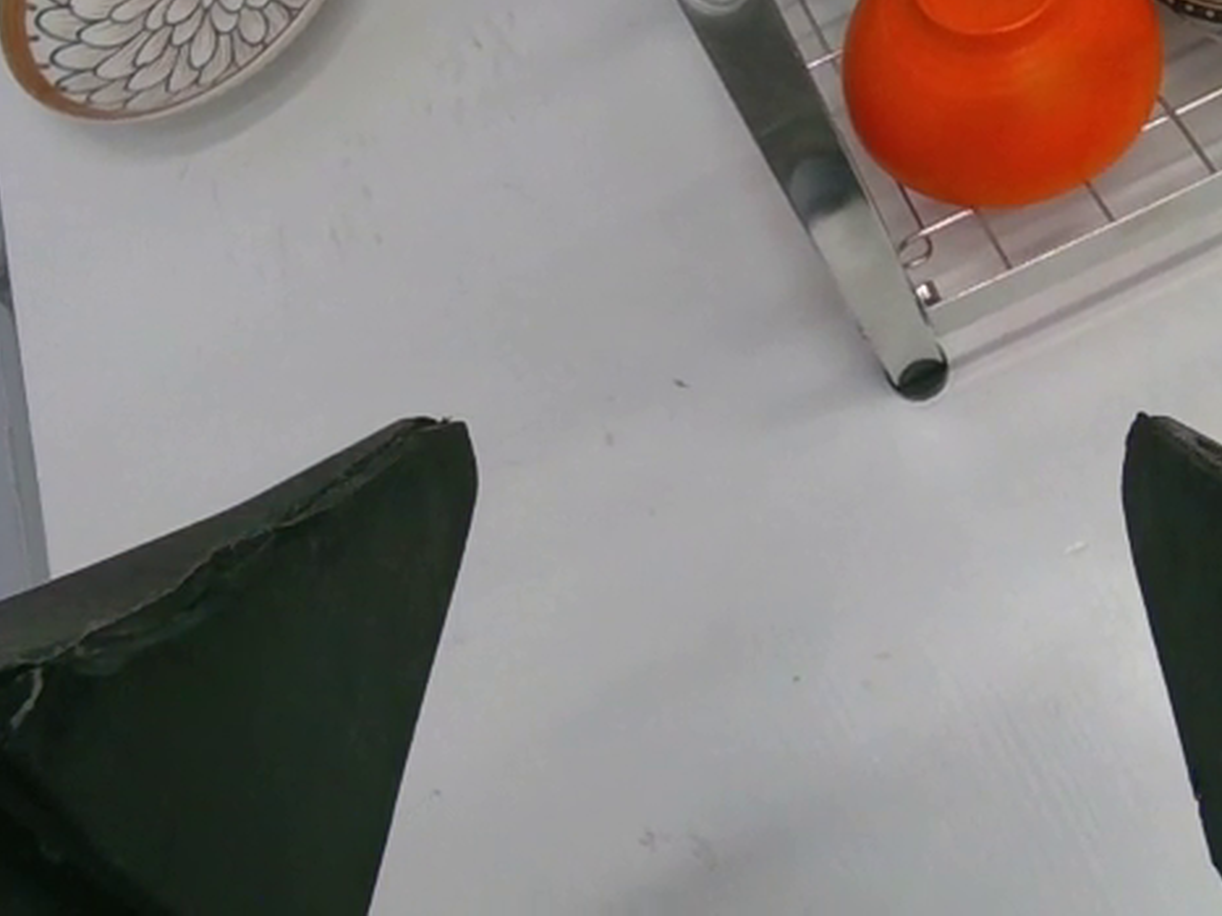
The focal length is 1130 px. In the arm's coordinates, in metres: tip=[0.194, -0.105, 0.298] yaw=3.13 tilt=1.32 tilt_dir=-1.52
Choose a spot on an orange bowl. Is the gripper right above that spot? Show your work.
Orange bowl: pixel (998, 58)
Spot straight below the gripper: (964, 676)
Offset right in the image ~ 0.033 m
Offset up in the image ~ 0.172 m
Image right, in the arm's axes = (cos(yaw), sin(yaw)) = (cos(3.13), sin(3.13)) = (-1.000, 0.012)
Image up, in the arm's axes = (-sin(yaw), cos(yaw)) = (-0.012, -1.000)
Move = offset right * image right + offset up * image up = 0.033 * (-1.000, 0.012) + 0.172 * (-0.012, -1.000) = (-0.035, -0.172) m
New position = tip + move = (0.194, -0.105) + (-0.035, -0.172) = (0.159, -0.277) m
Distance to move = sqrt((-0.035)**2 + (-0.172)**2) = 0.176 m
Lined up (within 0.02 m)? 0.176 >= 0.02, so no
